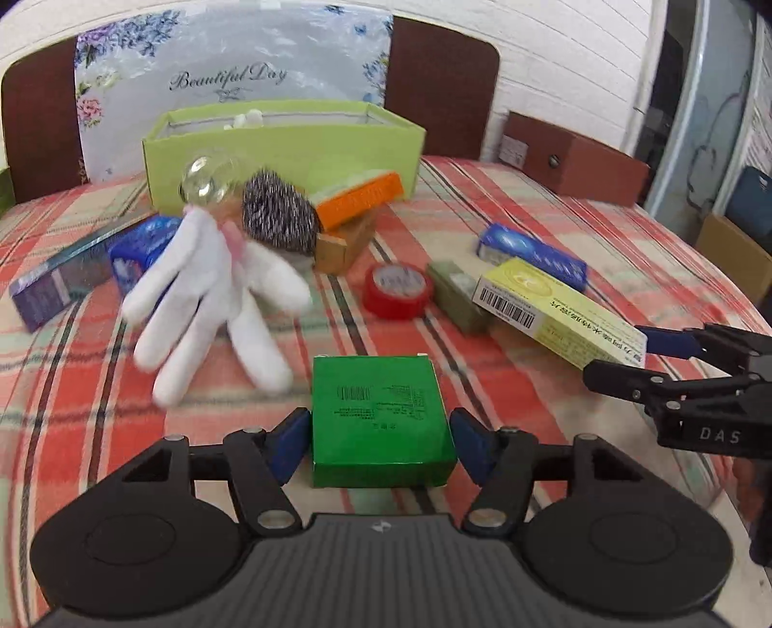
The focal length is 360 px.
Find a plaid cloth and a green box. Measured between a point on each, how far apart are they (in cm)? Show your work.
Plaid cloth: pixel (78, 413), depth ≈ 13.7 cm
Green box: pixel (381, 433), depth ≈ 12.8 cm
Offset in the image plane ≈ 16.2 cm
Depth offset = 13.7 − 12.8 = 0.9 cm
Total distance = √(offset in the image plane² + depth offset²) = √(16.2² + 0.9²) = 16.2 cm
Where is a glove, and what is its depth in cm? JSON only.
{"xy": [202, 280], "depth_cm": 17.3}
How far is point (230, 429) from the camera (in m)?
0.15
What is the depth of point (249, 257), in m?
0.22
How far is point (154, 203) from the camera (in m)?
0.27
